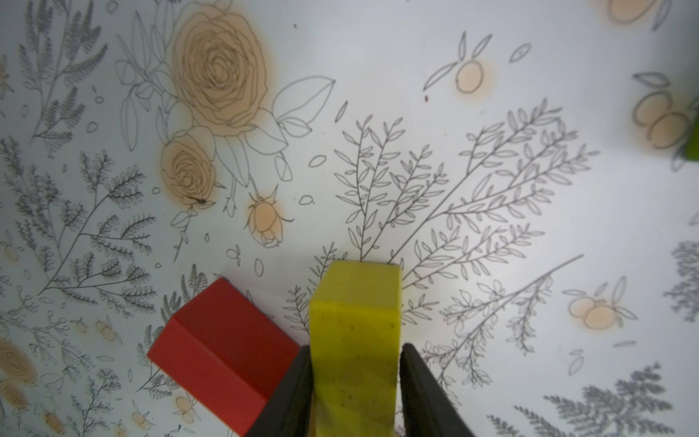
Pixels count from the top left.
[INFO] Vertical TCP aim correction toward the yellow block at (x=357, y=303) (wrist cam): up
